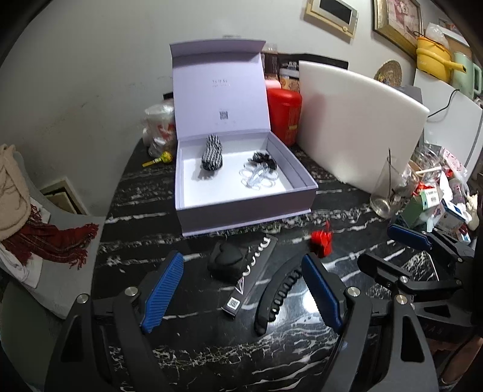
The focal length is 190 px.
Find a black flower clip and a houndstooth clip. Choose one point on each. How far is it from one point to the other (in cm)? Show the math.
Black flower clip: at (265, 159), depth ≈ 38.6 cm
Houndstooth clip: at (212, 152), depth ≈ 35.7 cm
Gap across the image ≈ 11.0 cm
Depth gap = 38.6 - 35.7 = 2.9 cm
Total distance = sqrt(gap across the image^2 + depth gap^2) = sqrt(11.0^2 + 2.9^2) = 11.4 cm
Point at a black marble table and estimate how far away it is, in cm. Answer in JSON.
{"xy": [211, 355], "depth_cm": 15.9}
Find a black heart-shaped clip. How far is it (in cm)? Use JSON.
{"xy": [226, 263], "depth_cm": 21.5}
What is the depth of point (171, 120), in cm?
37.7
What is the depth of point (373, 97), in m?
0.24
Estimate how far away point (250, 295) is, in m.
0.22
